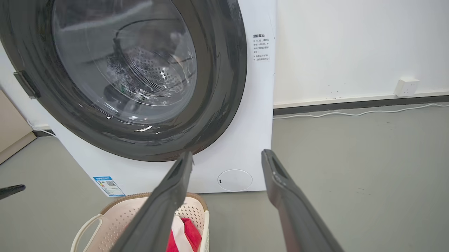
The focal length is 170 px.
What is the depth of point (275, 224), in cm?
52.1
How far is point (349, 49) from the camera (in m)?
0.842
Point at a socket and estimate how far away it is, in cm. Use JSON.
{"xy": [406, 86], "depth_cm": 90.8}
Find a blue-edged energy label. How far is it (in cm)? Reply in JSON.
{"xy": [108, 186], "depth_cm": 61.3}
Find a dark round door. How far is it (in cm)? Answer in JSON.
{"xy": [122, 70], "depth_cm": 40.5}
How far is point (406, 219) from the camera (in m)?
0.475
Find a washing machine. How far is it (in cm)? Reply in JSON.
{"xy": [252, 104], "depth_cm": 40.4}
